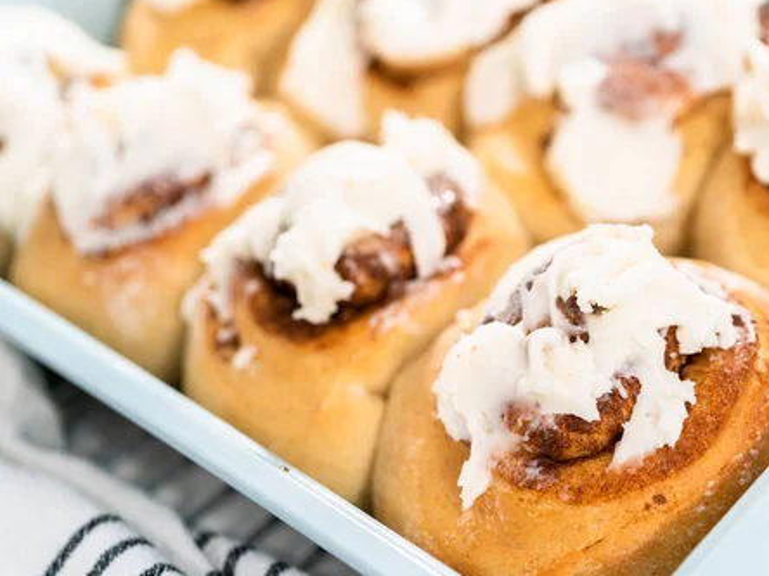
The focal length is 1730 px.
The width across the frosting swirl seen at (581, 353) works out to 0.057 m.
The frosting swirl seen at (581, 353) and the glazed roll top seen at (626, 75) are 0.105 m apart.
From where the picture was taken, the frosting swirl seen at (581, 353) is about 0.327 m away.
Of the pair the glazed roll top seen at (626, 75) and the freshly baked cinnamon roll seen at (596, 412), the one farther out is the glazed roll top.
